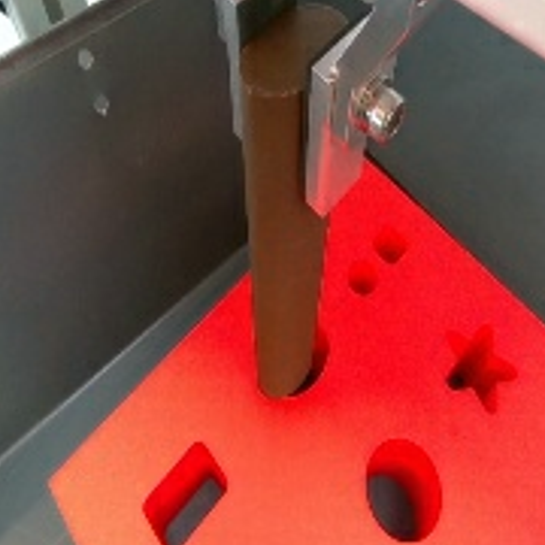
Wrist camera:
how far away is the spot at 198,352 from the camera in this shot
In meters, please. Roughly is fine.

About 0.25 m from the camera.

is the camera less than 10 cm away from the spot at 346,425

nope

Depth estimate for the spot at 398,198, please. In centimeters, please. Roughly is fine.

Somewhere near 30 cm.

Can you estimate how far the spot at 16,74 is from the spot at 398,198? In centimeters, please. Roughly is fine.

About 22 cm, straight-line.

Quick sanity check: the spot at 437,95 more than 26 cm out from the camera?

yep

